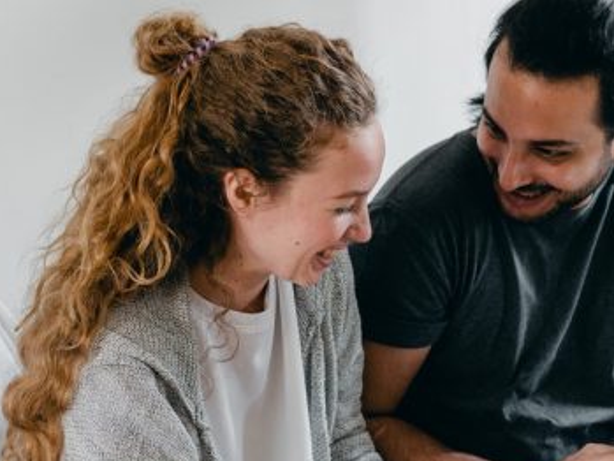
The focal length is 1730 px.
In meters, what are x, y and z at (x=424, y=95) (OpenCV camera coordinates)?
(0.18, -0.20, 2.61)

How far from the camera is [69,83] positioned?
2.07 m

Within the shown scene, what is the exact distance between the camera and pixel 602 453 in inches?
70.5

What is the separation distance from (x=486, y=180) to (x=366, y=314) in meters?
0.20

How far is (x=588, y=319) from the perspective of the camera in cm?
197

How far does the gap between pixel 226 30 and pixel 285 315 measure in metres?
0.67

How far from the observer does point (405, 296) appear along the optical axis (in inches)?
71.6

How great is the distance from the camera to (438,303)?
1.84 metres

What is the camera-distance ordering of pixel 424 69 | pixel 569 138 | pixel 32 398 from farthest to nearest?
1. pixel 424 69
2. pixel 569 138
3. pixel 32 398

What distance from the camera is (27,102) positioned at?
2029mm

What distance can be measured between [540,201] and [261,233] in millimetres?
402

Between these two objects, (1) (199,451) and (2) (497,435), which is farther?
(2) (497,435)

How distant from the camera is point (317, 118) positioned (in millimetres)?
1537

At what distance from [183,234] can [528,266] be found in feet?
1.56

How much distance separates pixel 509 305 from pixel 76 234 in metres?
0.53

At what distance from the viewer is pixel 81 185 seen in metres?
1.63

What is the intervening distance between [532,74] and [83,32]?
0.58 meters

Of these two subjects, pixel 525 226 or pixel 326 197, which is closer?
pixel 326 197

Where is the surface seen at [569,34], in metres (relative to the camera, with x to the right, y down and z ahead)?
(0.27, -0.20, 1.79)

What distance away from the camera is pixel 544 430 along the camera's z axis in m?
1.95

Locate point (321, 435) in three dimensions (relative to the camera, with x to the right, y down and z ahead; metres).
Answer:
(0.01, 0.21, 1.73)

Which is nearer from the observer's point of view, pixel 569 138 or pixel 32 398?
pixel 32 398

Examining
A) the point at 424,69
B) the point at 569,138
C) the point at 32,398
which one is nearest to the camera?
the point at 32,398
